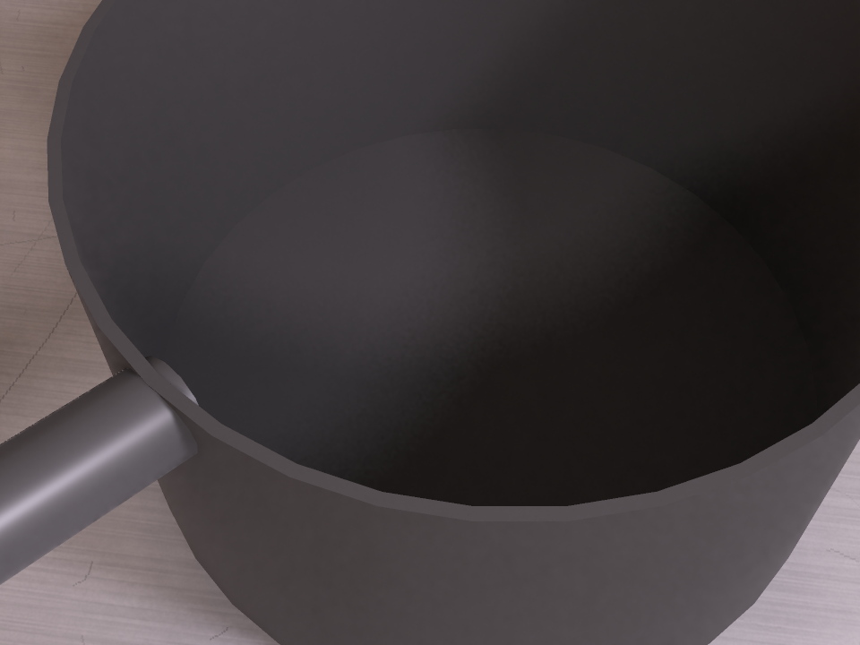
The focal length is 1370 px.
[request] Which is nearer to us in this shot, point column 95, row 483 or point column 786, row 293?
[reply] point column 95, row 483
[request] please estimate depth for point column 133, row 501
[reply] approx. 37.6cm
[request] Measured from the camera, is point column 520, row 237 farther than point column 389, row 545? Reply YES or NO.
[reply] YES
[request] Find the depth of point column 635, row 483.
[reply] approx. 37.5cm
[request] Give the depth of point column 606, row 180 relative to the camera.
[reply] approx. 43.4cm
